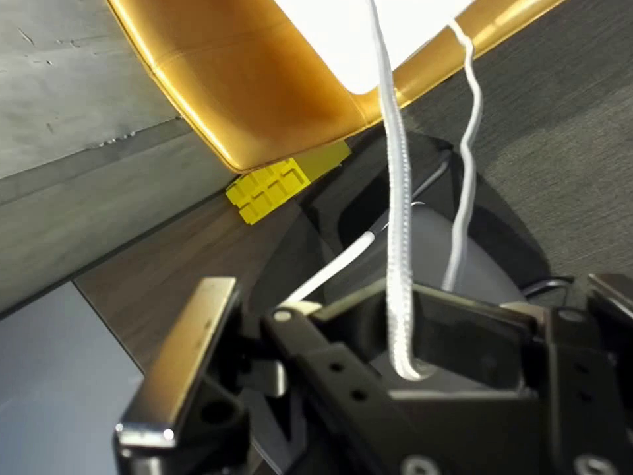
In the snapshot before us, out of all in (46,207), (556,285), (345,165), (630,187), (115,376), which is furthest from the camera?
(345,165)

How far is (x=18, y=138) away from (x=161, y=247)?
83.0cm

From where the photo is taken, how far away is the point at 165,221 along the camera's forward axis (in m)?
1.415

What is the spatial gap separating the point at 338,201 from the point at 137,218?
0.795 meters

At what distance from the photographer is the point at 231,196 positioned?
1.582m

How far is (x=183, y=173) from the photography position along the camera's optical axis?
99.8 cm

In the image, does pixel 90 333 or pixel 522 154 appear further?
pixel 522 154

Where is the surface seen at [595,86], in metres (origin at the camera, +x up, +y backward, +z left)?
(0.383, -1.238, -0.705)

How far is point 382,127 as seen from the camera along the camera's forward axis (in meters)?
1.540

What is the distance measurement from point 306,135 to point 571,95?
3.023 feet

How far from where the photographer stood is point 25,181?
550mm

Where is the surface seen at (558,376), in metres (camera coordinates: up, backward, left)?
(-0.025, -0.089, -0.044)

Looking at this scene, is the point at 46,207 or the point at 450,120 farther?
the point at 450,120

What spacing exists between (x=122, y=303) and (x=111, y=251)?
149mm

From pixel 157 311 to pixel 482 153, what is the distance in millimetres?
1025

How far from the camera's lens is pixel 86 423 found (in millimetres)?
1049

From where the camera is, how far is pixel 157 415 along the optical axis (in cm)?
8.3

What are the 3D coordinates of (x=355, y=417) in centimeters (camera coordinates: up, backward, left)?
(-2.9, -7.9, -0.6)

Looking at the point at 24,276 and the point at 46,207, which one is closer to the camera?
the point at 46,207

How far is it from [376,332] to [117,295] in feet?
3.965

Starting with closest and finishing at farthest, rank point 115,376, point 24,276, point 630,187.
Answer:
1. point 24,276
2. point 115,376
3. point 630,187

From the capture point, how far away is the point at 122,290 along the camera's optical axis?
1237 millimetres

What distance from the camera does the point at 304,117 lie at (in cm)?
69.4
